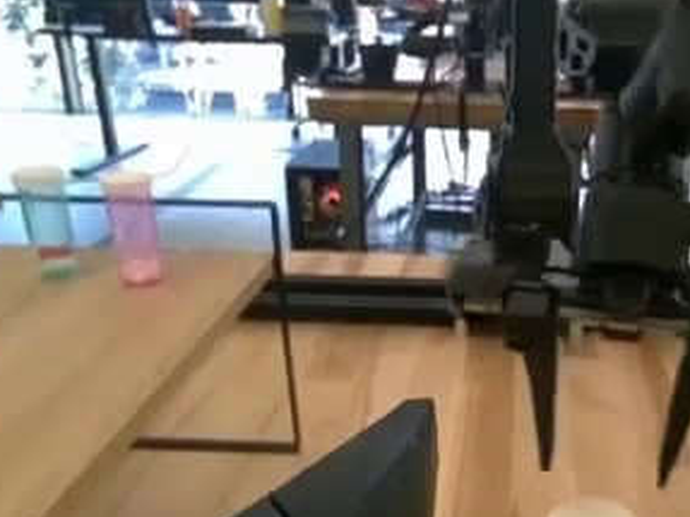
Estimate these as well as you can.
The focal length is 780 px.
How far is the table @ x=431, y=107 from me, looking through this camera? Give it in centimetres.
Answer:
201.8 cm
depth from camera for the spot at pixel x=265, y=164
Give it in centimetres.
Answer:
388.0 cm
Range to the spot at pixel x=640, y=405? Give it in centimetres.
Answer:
58.4 cm
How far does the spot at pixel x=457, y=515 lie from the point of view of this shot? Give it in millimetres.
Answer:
484 mm
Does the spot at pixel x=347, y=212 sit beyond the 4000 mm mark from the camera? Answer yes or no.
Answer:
no
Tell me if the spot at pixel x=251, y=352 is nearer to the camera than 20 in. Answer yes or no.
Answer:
no
